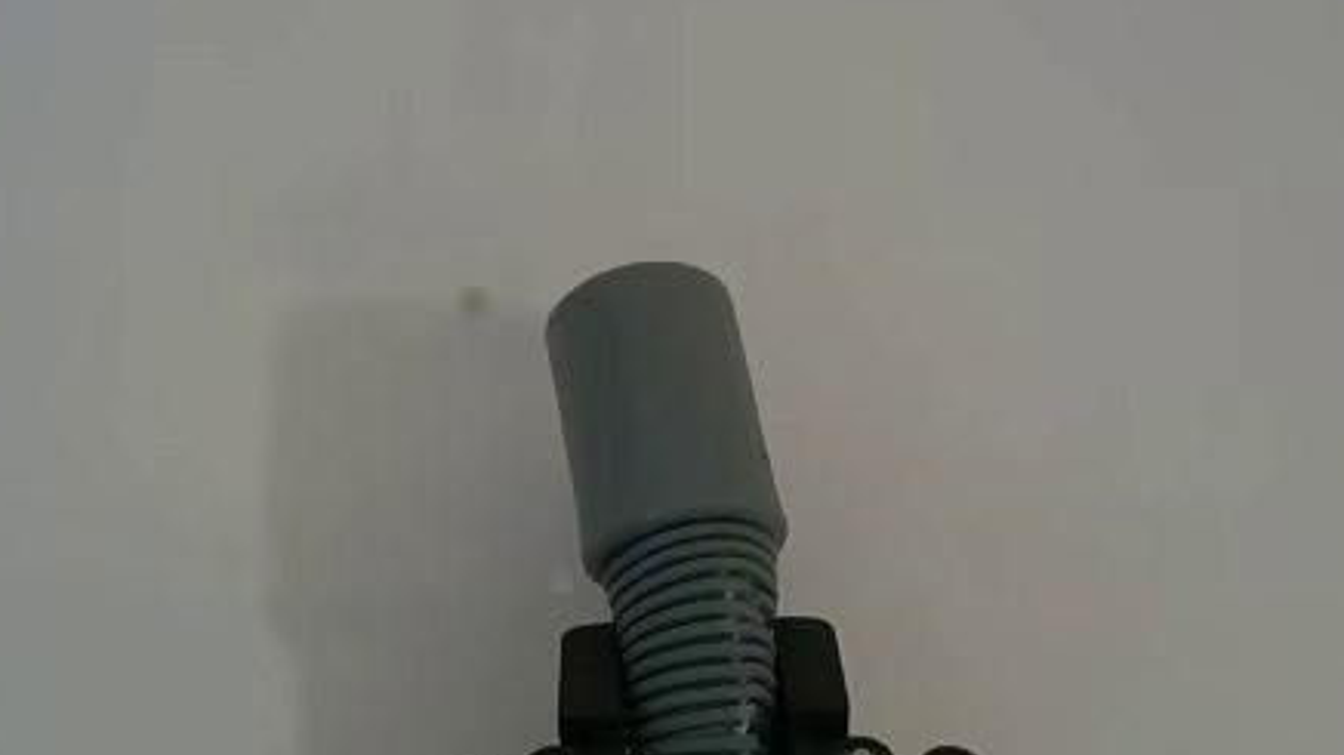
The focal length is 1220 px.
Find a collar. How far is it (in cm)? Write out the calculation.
Position in the image: (667, 408)
Opposite edges: (564, 435), (755, 400)
Span in the image = √((755 − 564)² + (435 − 400)²) = 194 px
True span ≈ 2.8 cm
Distance = focal length × true span / span in the image = 1220 × 2.8 / 194 = 17.6 cm
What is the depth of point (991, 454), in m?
0.18
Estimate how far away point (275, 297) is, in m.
0.19
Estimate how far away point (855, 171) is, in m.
0.20
